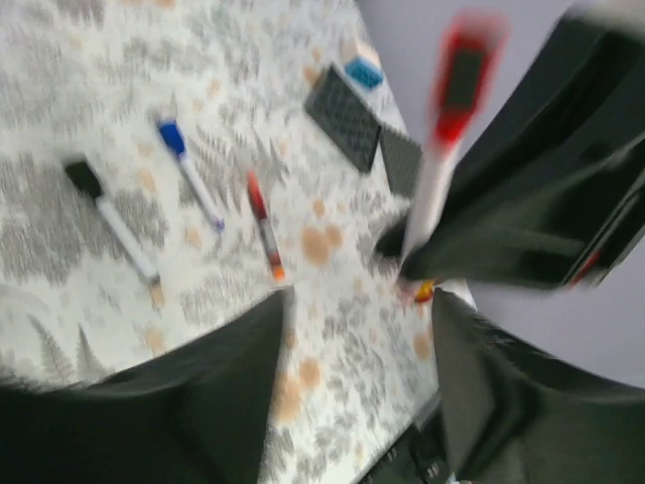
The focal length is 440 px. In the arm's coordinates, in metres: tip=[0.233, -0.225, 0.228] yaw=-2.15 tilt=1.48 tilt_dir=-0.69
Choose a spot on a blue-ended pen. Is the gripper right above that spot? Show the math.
Blue-ended pen: pixel (167, 126)
Where the gripper would land: (93, 394)
Error right in the picture ≈ -0.013 m (as if seen from straight overhead; perspective puts the point's pixel right of the landing spot)
Error up in the picture ≈ 0.221 m
Picture right, in the arm's axes = (cos(yaw), sin(yaw)) = (cos(-2.15), sin(-2.15)) = (-0.547, -0.837)
Picture up, in the arm's axes = (-sin(yaw), cos(yaw)) = (0.837, -0.547)
Move = error right × picture right + error up × picture up = -0.013 × (-0.547, -0.837) + 0.221 × (0.837, -0.547) = (0.192, -0.110) m
Target = tip + move = (0.233, -0.225) + (0.192, -0.110) = (0.425, -0.335) m
Distance to move = √(0.192² + (-0.110)²) = 0.221 m
Lined up (within 0.02 m)? 0.221 ≥ 0.02, so no
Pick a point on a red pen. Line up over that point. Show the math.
Red pen: pixel (256, 199)
Where the gripper would land: (93, 394)
Error right in the picture ≈ 0.089 m
Error up in the picture ≈ 0.205 m
Picture right, in the arm's axes = (cos(yaw), sin(yaw)) = (cos(-2.15), sin(-2.15)) = (-0.547, -0.837)
Picture up, in the arm's axes = (-sin(yaw), cos(yaw)) = (0.837, -0.547)
Move = error right × picture right + error up × picture up = 0.089 × (-0.547, -0.837) + 0.205 × (0.837, -0.547) = (0.123, -0.187) m
Target = tip + move = (0.233, -0.225) + (0.123, -0.187) = (0.356, -0.412) m
Distance to move = √(0.123² + (-0.187)²) = 0.224 m
Lined up before the move (within 0.02 m)? 0.224 ≥ 0.02, so no
